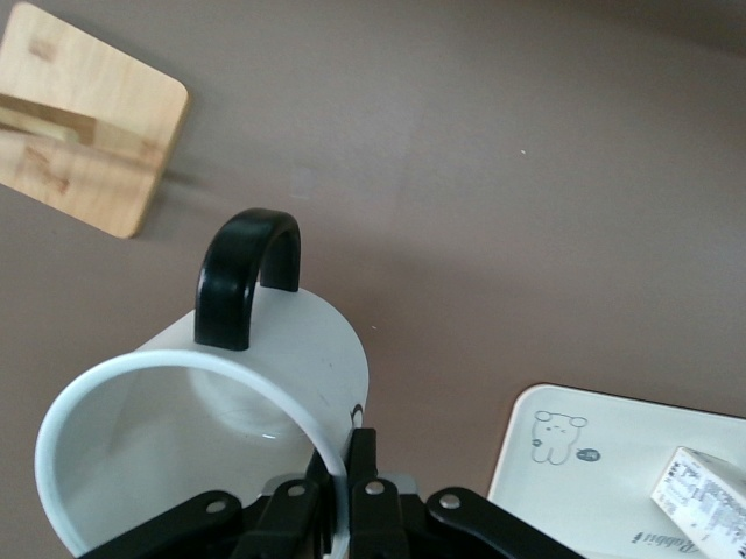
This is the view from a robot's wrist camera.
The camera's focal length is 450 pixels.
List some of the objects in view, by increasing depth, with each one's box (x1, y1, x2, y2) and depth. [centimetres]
wooden stand: [0, 2, 189, 238]; 41.3 cm
small white box: [652, 447, 746, 559]; 46.2 cm
white tray: [488, 384, 746, 559]; 50.9 cm

